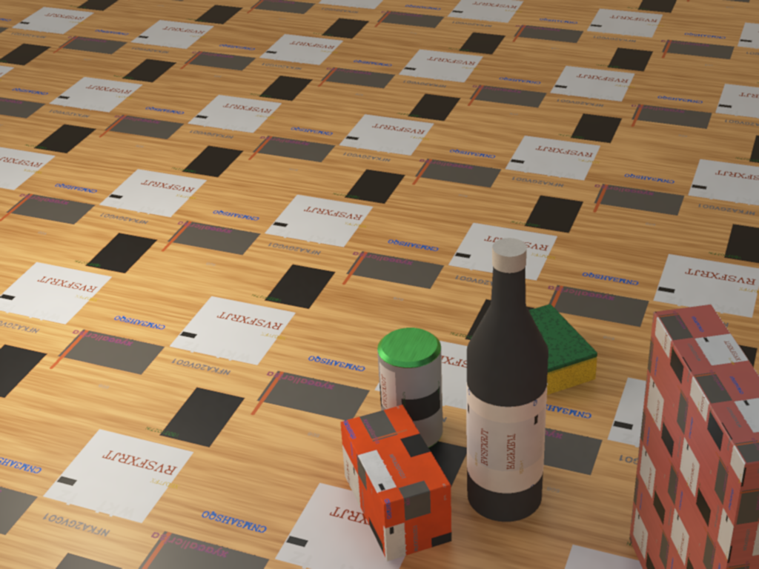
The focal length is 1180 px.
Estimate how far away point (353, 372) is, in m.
1.381
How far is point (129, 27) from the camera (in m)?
2.275
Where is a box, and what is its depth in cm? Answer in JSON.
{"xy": [396, 482], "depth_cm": 112.0}
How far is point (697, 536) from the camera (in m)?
0.955
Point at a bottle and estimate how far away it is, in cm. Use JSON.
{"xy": [506, 396], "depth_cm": 108.4}
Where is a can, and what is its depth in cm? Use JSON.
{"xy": [413, 378], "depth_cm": 120.5}
